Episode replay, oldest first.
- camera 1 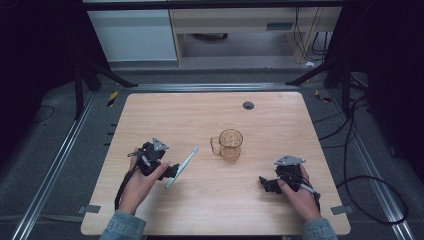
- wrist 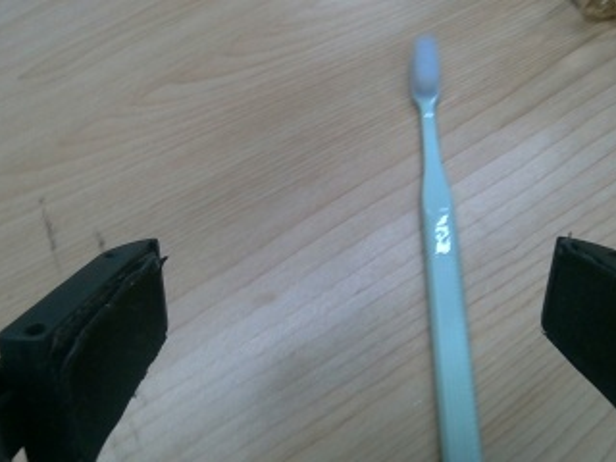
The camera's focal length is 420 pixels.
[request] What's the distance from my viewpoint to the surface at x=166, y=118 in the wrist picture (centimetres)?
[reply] 20.8 cm
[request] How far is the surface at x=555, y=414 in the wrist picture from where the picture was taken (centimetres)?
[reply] 14.2 cm
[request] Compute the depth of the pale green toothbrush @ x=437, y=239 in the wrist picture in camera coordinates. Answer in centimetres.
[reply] 16.5 cm
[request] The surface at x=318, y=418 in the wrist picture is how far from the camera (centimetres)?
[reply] 15.1 cm
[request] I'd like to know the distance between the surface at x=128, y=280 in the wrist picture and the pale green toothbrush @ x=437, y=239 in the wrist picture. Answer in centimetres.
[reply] 12.2 cm
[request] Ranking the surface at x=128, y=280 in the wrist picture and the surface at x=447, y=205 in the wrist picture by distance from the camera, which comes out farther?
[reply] the surface at x=447, y=205 in the wrist picture
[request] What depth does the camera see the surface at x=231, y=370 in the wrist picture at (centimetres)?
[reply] 16.0 cm
